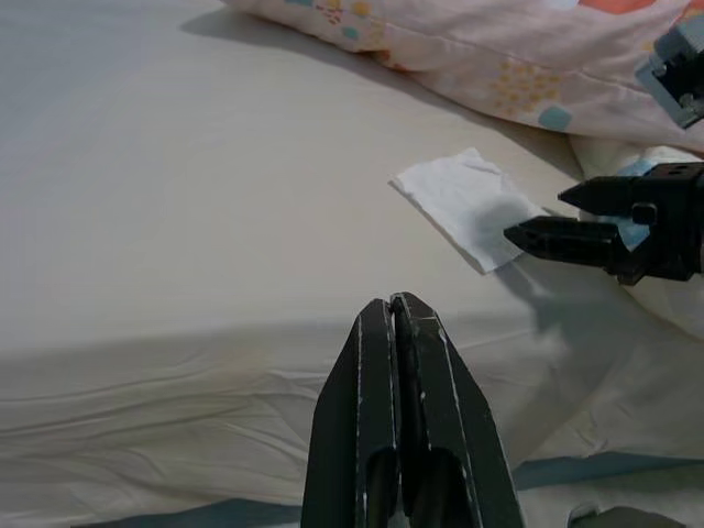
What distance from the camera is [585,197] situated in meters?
0.282

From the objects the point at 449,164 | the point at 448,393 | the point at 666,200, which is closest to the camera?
the point at 448,393

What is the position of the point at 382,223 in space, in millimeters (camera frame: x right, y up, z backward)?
(18, 29, -333)

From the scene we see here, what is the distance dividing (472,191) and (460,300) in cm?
10.9

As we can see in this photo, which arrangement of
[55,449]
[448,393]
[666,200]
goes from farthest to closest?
1. [55,449]
2. [666,200]
3. [448,393]

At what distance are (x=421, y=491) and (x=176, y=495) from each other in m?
0.355

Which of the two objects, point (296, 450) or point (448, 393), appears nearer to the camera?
point (448, 393)

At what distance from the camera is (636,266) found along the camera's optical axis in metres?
0.258

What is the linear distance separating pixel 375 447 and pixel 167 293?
247 mm

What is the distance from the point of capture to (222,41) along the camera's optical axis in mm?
496

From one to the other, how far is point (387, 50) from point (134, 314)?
33.3 cm

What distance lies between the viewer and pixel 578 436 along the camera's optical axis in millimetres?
421

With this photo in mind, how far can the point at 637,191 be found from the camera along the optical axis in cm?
25.5

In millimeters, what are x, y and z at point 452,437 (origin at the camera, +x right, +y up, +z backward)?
(14, -25, -65)

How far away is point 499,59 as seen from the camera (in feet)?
1.276

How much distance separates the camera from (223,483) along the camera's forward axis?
343mm

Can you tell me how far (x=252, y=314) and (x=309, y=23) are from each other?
327 millimetres

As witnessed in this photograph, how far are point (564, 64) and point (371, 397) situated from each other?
0.395 m

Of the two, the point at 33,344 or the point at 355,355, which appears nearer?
the point at 355,355

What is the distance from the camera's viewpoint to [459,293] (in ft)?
0.994

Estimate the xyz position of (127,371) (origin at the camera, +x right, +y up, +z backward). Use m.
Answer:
(-0.135, -0.064, -0.262)

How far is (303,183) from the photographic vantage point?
35.2cm

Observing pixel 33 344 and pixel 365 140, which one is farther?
pixel 365 140
